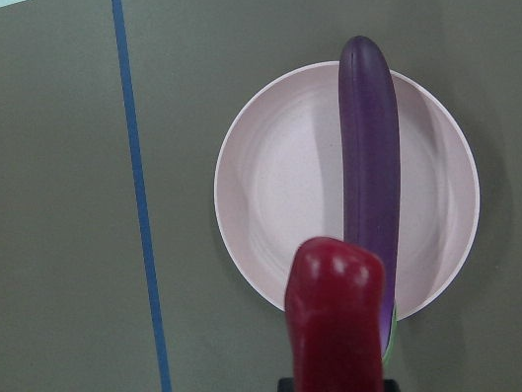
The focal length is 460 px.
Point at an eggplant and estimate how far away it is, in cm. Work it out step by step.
Location: (368, 108)
Opposite edges: (344, 196), (400, 194)
Span in pixels = √((400 - 344)² + (196 - 194)²) = 56 px
Physical span ≈ 3.8 cm
Distance from the camera = focal length · physical span / span in pixels = 460 · 3.8 / 56 = 31.2 cm
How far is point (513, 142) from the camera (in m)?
0.334
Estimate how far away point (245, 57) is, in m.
0.385
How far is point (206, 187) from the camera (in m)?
0.400
